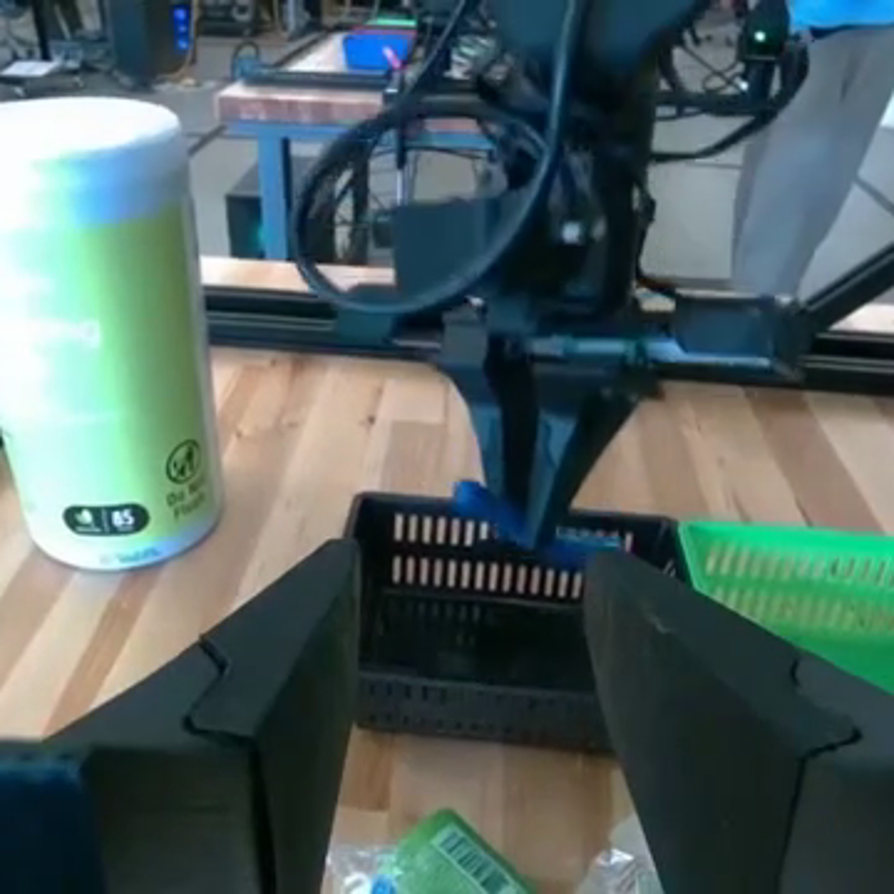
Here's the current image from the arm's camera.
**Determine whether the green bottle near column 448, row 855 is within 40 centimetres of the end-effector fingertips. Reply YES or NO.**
YES

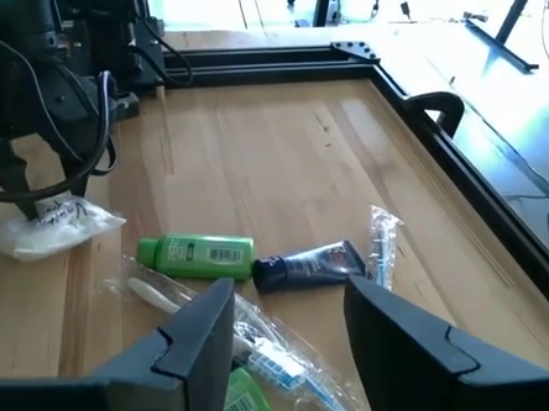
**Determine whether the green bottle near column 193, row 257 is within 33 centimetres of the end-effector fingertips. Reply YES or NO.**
YES

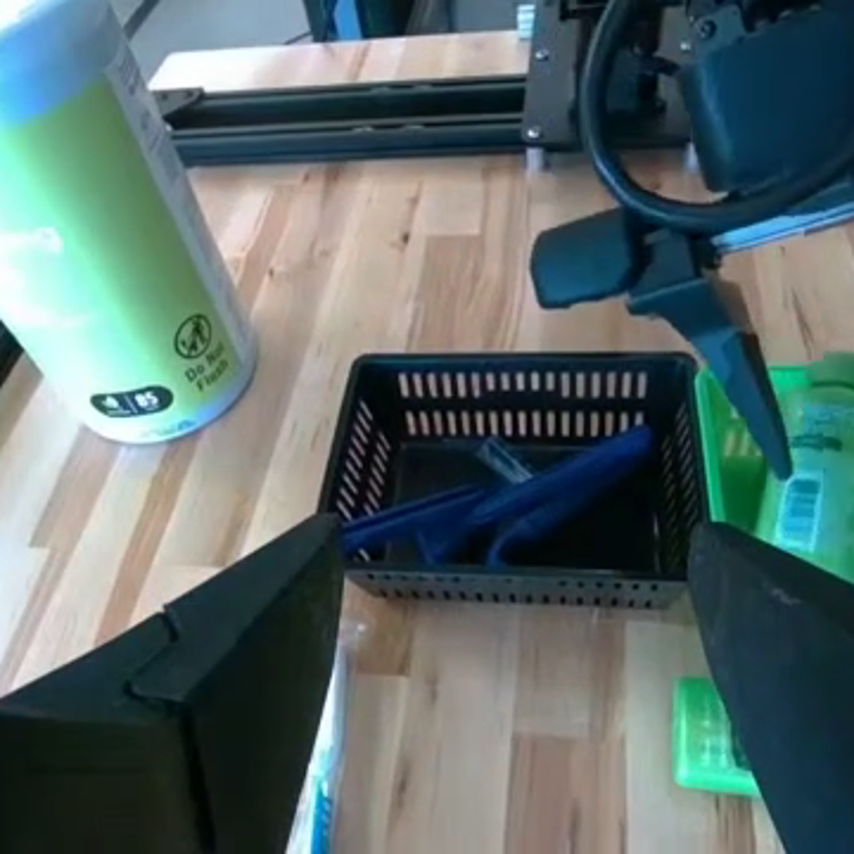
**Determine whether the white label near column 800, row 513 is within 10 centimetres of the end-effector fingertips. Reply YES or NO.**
NO

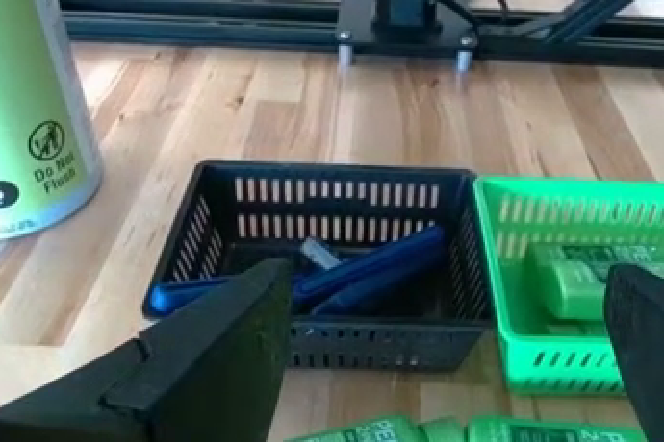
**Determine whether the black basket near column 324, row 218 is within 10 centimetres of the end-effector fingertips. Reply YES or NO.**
NO

